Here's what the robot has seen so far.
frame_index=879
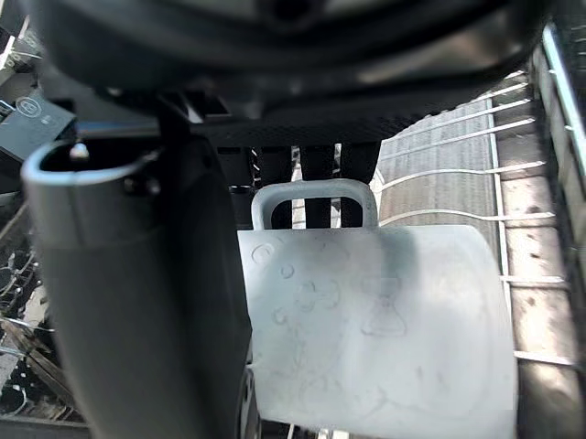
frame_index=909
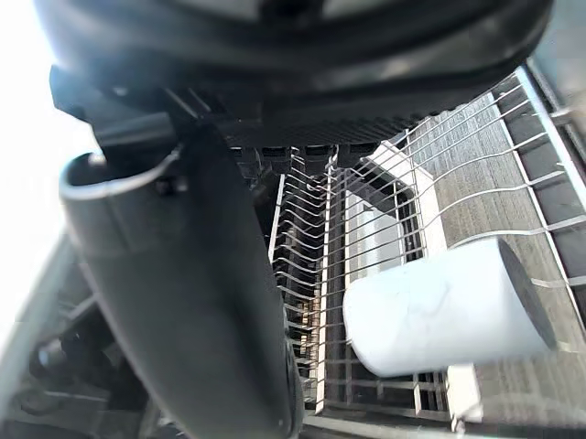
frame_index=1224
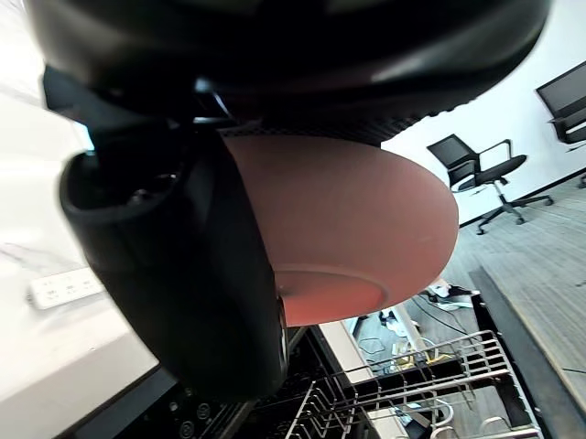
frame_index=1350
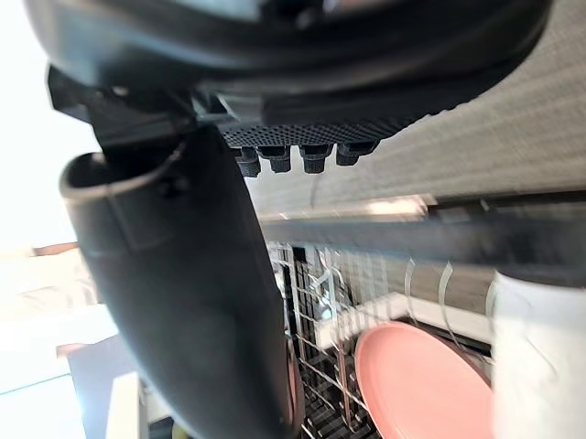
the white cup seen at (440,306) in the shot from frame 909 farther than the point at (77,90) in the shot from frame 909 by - 12 centimetres
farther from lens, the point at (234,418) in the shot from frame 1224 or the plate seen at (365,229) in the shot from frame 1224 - the point at (234,418) in the shot from frame 1224
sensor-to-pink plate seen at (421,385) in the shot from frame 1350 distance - 32 centimetres
